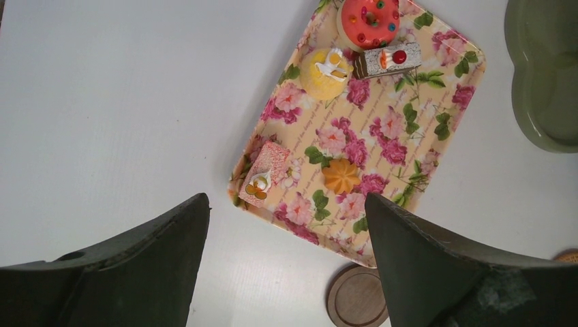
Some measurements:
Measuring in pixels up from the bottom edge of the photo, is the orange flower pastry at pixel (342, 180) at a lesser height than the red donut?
yes
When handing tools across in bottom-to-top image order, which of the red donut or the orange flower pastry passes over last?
the red donut
